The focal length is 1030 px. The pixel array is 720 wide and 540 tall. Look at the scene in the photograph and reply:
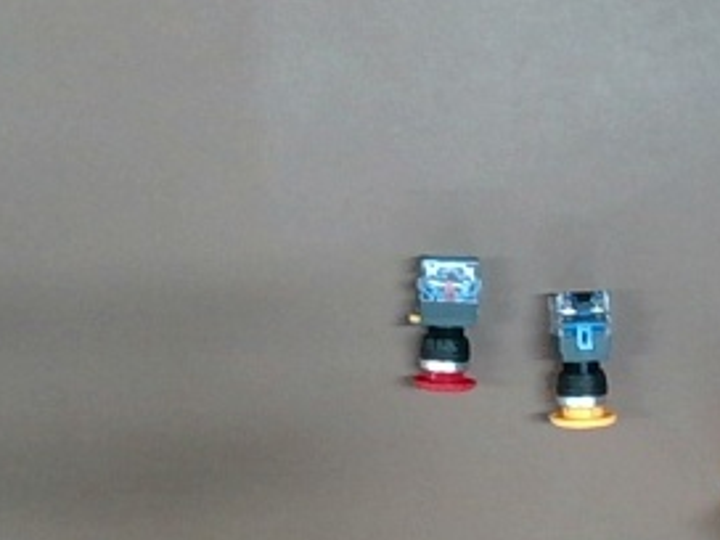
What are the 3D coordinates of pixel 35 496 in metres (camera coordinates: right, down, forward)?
(-0.199, 0.140, 0.629)

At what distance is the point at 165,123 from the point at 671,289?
0.311 m

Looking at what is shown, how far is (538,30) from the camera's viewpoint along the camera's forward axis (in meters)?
0.586

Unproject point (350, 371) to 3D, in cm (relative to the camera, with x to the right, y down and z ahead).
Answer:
(-0.5, 6.1, 61.3)

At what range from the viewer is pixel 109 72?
598 mm

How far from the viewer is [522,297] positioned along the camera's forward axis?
0.604 meters

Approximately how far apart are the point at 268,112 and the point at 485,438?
0.760 feet

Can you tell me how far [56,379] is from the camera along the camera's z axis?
0.620 meters

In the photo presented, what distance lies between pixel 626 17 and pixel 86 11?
0.305 m

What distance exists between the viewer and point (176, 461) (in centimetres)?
62.4

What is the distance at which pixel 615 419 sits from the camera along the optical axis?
0.609m

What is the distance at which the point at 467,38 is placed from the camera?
58.8 centimetres

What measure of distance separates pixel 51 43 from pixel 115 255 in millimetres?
125

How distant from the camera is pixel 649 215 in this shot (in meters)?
0.596

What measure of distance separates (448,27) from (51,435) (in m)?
0.338

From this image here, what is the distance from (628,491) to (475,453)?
0.098 metres

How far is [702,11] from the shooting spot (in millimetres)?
581

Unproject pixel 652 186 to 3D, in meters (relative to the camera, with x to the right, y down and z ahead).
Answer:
(0.170, -0.048, 0.594)
